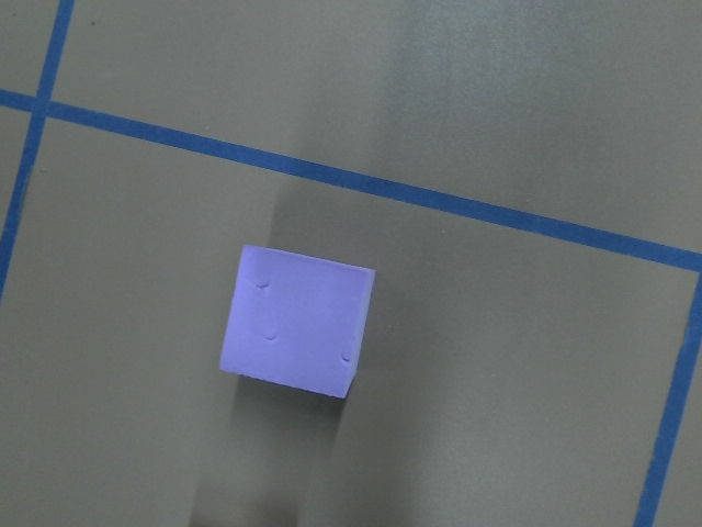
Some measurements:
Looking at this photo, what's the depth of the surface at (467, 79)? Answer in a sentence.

The surface at (467, 79) appears at a camera distance of 11.4 inches.

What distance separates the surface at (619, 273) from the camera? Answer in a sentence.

The distance between the lens and the surface at (619, 273) is 11.1 inches.

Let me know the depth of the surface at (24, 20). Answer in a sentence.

Seen from the camera, the surface at (24, 20) lies at a depth of 12.5 inches.

